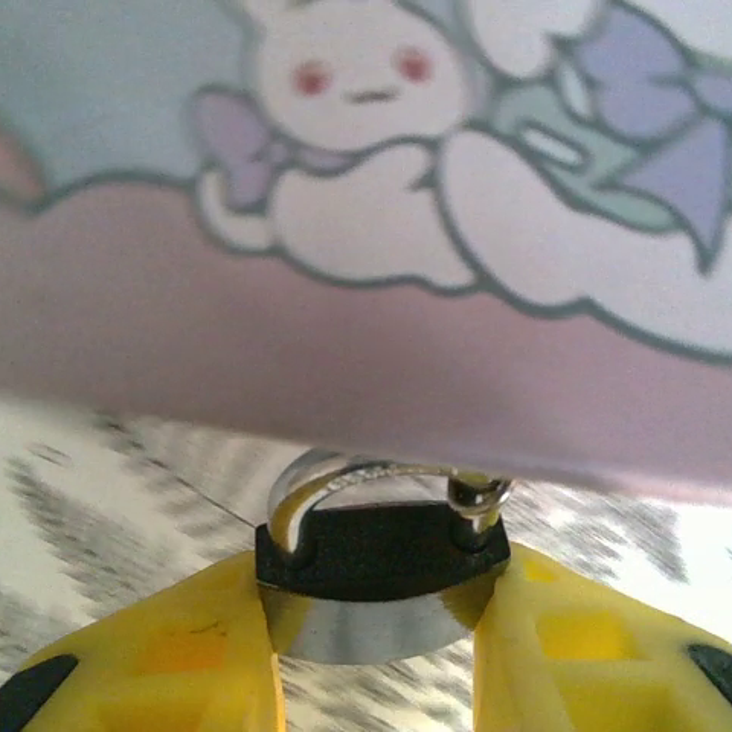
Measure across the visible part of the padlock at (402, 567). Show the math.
Real span: about 3.2 cm
Edge pixels: (255, 548), (494, 580)
Apparent span = sqrt((494 - 255)^2 + (580 - 548)^2) = 241 px
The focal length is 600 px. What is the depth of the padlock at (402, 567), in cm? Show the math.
Depth = focal length * real span / apparent span = 600 * 3.2 / 241 = 8.0 cm
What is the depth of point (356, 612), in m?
0.077
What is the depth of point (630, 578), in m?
0.115
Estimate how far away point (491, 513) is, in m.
0.076
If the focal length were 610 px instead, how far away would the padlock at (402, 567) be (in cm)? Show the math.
Depth = focal length * real span / apparent span = 610 * 3.2 / 241 = 8.1 cm
